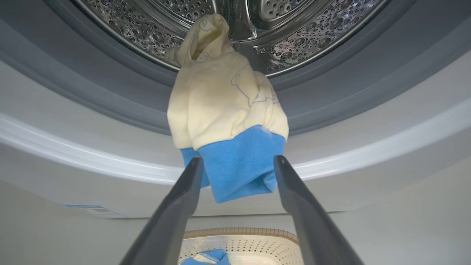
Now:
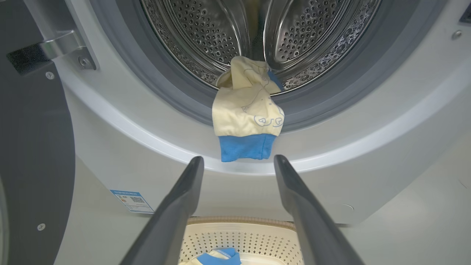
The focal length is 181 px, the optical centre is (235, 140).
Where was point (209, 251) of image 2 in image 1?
[194, 255]
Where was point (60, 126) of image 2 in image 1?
out of view
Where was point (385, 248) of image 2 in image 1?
[372, 224]
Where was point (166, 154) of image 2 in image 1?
[116, 172]
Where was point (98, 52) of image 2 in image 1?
out of view
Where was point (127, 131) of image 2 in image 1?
[47, 149]
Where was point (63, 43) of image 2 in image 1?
out of view
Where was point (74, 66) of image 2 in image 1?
out of view
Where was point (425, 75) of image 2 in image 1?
out of view
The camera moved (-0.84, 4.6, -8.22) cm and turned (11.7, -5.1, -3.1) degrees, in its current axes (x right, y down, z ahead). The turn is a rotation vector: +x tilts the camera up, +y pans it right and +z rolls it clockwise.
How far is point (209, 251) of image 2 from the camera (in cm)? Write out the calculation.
In image 1: (194, 255)
Lens distortion: small
With the camera's turn undone = (194, 255) rotated by (-11.7, 5.1, 3.1) degrees = (197, 310)
Parallax in y = 310 - 251 = 59 px
Pixels from centre = 310 - 140 = 170 px
Depth = (focal length · move down - pixels from centre · move ahead) / parallax = (181 · 4.6 - 170 · (-8.22)) / 59 = (832.6 - (-1397.4)) / 59 = 2230 / 59 = 37.8 cm
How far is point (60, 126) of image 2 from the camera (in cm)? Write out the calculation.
In image 1: out of view, so can't triangulate
Depth ≈ 17.7 cm
